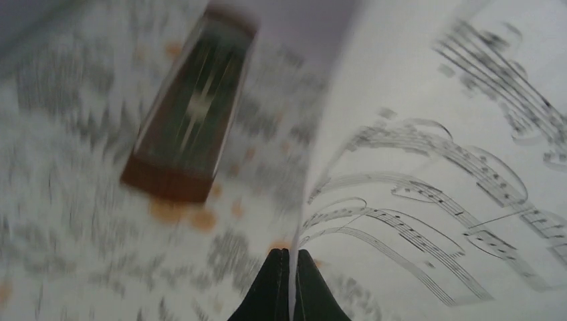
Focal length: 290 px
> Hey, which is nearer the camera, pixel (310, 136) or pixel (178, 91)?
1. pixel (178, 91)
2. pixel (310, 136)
1.
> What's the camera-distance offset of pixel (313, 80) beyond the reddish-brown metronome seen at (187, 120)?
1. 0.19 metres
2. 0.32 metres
2.
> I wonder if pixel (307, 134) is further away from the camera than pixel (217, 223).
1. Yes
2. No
1.
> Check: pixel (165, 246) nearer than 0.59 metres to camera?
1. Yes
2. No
1.
